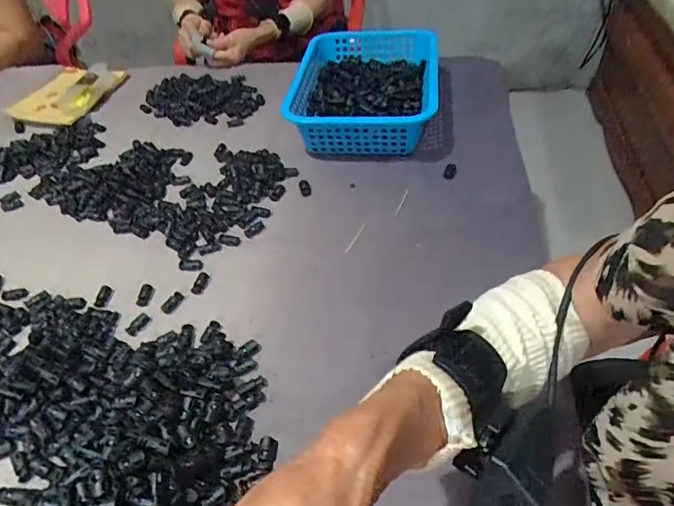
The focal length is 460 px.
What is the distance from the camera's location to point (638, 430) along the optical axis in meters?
0.28

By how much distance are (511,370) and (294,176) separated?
48.4 centimetres

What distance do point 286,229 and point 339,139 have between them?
0.16 meters

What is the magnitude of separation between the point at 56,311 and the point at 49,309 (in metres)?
0.01

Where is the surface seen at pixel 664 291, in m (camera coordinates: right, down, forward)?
(0.167, 0.020, 0.237)

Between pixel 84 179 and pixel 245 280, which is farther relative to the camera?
pixel 84 179

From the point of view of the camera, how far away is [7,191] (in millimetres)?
729

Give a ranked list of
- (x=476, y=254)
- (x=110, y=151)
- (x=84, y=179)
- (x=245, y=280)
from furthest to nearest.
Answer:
(x=476, y=254) > (x=110, y=151) > (x=84, y=179) > (x=245, y=280)

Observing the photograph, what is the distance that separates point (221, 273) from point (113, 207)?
22.2 centimetres

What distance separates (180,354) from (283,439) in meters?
0.14

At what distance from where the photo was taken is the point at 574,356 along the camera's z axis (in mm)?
305

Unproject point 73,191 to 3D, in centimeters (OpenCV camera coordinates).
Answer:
(-39.6, -9.2, 69.9)

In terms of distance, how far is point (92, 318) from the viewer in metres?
0.53

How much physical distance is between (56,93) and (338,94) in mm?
597

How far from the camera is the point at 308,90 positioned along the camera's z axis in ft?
2.42

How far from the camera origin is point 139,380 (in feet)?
1.45

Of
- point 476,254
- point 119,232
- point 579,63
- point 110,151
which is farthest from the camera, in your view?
point 579,63

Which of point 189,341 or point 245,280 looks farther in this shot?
point 245,280

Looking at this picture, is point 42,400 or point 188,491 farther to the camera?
point 42,400

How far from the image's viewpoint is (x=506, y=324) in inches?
10.98

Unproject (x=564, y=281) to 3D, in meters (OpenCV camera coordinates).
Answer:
(0.151, 0.019, 0.309)

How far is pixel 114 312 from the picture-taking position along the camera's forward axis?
53.3cm

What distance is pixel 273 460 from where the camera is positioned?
0.40m
